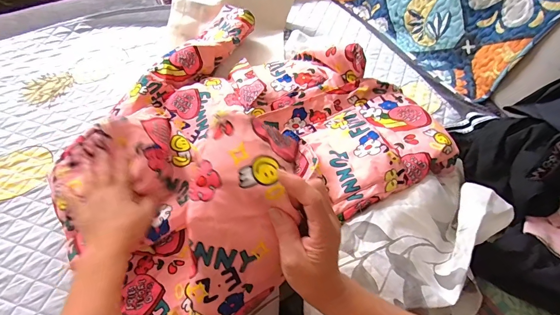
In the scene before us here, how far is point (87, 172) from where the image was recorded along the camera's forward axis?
1.594 feet

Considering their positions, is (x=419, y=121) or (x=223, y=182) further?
(x=419, y=121)

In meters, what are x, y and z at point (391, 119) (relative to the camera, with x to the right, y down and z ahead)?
(0.209, -0.070, 0.626)

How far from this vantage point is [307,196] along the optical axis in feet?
1.034

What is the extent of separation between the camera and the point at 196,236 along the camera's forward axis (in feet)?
1.095

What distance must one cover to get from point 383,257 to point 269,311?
200 mm

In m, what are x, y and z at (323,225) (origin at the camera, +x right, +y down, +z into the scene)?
(0.042, 0.068, 0.319)

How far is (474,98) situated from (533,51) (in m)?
0.142

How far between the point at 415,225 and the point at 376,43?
0.629m

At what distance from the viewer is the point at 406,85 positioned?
2.702 ft

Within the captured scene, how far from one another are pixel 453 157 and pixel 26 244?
754 mm

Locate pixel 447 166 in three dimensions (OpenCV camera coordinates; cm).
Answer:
(29.9, 1.7, 59.7)

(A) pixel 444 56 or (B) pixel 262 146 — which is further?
(A) pixel 444 56

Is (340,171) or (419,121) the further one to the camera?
(419,121)

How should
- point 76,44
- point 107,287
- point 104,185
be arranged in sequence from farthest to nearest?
point 76,44 → point 104,185 → point 107,287

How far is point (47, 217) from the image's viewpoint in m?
0.558

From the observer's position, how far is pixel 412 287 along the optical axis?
1.319 ft

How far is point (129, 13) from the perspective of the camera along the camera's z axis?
37.09 inches

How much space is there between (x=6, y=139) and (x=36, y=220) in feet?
0.740

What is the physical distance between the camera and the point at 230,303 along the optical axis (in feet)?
1.197

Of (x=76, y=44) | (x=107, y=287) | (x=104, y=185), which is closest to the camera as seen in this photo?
(x=107, y=287)

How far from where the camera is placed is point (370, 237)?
0.455 metres

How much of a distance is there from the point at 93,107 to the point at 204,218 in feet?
1.804
